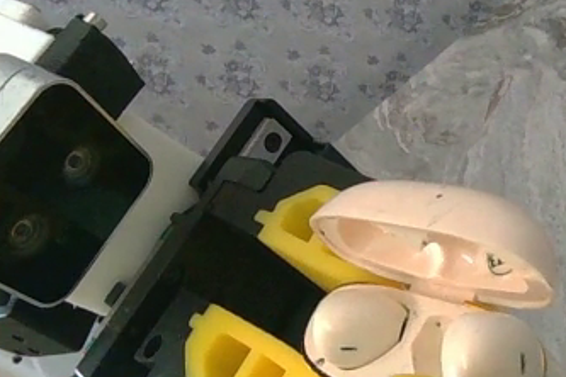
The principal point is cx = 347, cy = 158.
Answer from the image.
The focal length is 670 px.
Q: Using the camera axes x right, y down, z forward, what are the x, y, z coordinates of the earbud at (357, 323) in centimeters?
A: [0.2, 3.3, 13.2]
